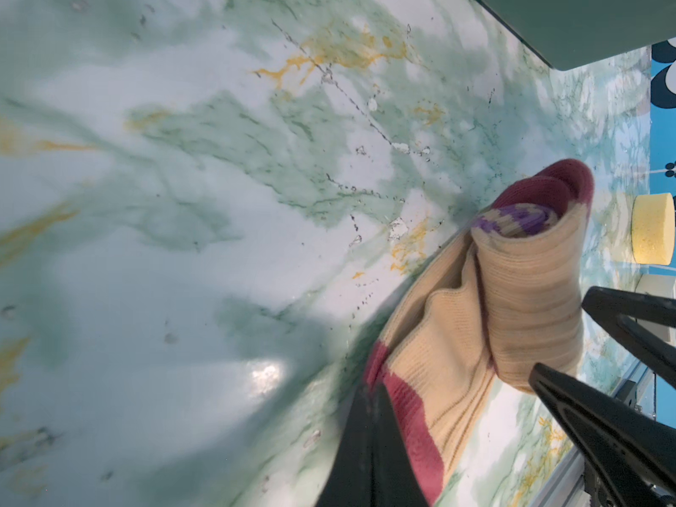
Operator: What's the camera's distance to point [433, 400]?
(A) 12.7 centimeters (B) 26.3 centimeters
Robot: A
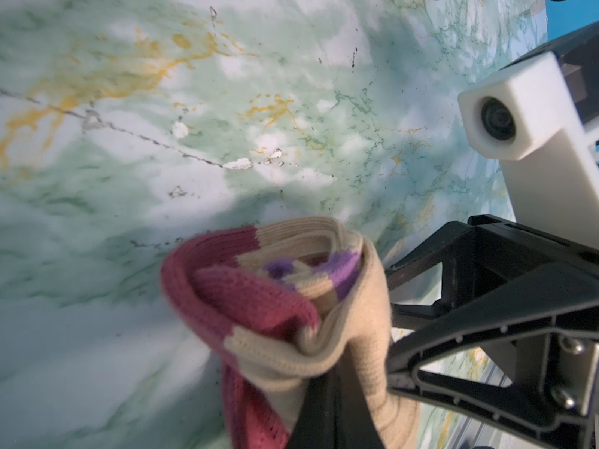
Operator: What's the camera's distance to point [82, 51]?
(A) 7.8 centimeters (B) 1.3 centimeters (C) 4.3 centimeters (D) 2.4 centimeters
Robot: A
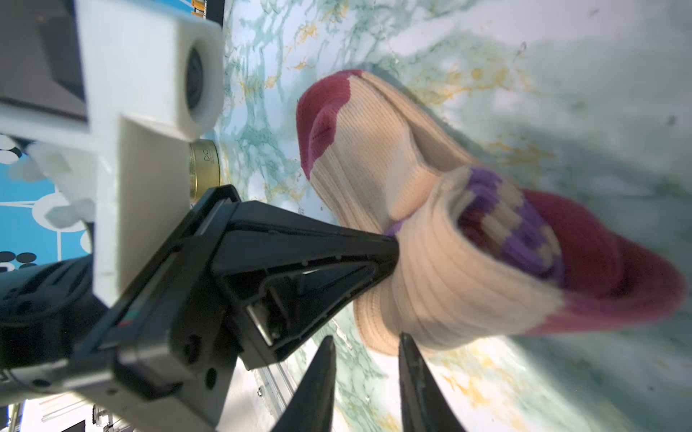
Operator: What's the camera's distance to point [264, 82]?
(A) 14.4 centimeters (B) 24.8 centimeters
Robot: B
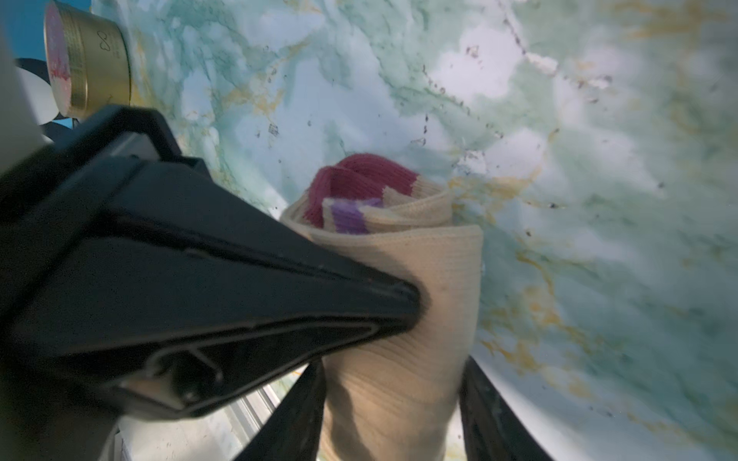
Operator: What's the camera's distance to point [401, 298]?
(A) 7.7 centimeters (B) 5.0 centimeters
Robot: A
